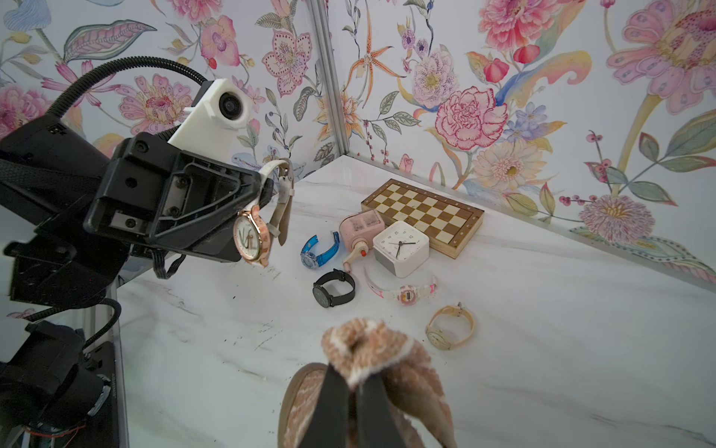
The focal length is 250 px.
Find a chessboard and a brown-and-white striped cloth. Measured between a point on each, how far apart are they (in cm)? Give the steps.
Chessboard: pixel (448, 220), depth ≈ 51.3 cm
Brown-and-white striped cloth: pixel (366, 349), depth ≈ 7.4 cm
Gap across the image ≈ 20.0 cm
Depth gap = 51.3 - 7.4 = 43.9 cm
Distance = √(gap across the image² + depth gap²) = √(20.0² + 43.9²) = 48.2 cm
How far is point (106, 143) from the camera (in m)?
0.542
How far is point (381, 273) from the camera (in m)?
0.478
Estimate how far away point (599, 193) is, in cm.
44.3
